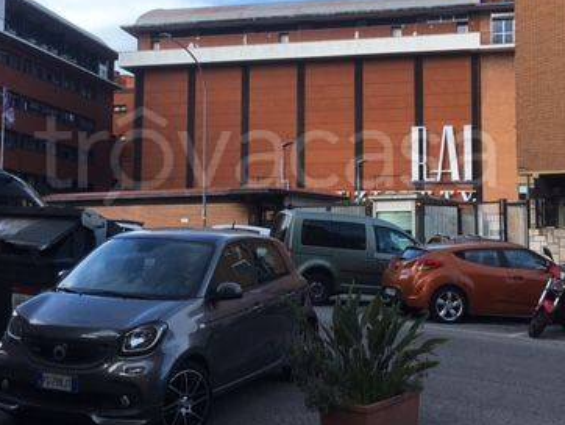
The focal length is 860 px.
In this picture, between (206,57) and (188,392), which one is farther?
(206,57)

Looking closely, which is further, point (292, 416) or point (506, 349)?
point (506, 349)

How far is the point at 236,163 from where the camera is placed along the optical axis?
216 ft

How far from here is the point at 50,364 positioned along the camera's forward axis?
645 centimetres

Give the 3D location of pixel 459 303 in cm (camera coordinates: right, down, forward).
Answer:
(309, 158, 1521)

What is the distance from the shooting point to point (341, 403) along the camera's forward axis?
20.0 ft

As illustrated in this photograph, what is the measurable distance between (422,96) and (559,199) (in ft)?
107

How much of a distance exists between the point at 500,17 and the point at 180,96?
2489 cm

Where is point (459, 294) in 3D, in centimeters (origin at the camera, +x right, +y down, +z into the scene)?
(309, 142, 1523)

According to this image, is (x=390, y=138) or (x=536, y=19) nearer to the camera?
(x=536, y=19)

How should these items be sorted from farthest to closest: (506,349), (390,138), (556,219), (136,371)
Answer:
(390,138), (556,219), (506,349), (136,371)

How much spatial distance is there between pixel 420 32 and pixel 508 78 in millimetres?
7691

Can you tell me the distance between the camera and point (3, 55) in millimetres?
63523

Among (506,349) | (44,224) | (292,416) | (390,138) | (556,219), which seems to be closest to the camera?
(292,416)

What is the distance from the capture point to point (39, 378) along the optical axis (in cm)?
641

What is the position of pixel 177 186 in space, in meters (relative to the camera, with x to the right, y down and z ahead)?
(-8.16, -2.01, 66.49)

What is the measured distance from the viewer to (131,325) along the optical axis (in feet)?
21.1

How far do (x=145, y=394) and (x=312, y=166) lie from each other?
58534mm

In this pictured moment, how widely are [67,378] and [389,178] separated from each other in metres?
57.1

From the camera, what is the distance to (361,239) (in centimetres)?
1814

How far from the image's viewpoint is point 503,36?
6179 centimetres

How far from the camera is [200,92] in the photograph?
66.7 m

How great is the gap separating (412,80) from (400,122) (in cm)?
332
